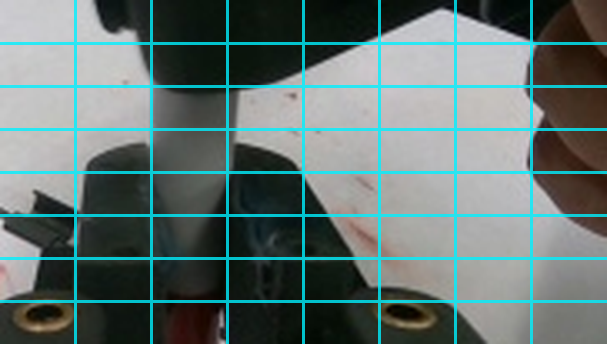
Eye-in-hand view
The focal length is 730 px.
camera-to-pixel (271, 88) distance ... 32.5 cm
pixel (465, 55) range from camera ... 40.5 cm
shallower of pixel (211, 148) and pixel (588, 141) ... Pixel (211, 148)
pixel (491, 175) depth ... 32.1 cm
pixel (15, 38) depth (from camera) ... 29.9 cm
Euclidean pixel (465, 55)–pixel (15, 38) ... 22.8 cm
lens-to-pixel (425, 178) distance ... 30.3 cm
